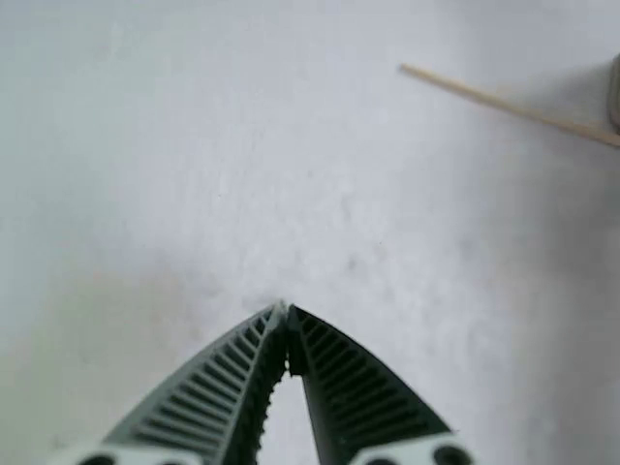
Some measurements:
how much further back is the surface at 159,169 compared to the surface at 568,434 How much farther the surface at 159,169 is than the surface at 568,434 from the camera: 4.1 centimeters.
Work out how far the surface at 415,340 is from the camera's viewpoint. From the lens, the surface at 415,340 is about 19.9 centimeters away.
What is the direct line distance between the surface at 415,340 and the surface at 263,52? From the surface at 415,340 to the surface at 263,52 it is 17.4 centimeters.
